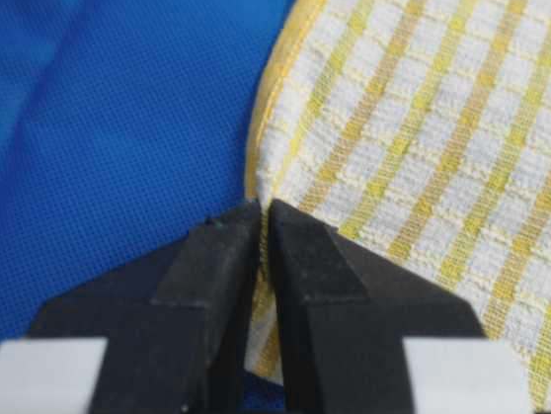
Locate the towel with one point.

(426,115)

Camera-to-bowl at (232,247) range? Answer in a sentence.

This image doesn't seem to have a bowl in it.

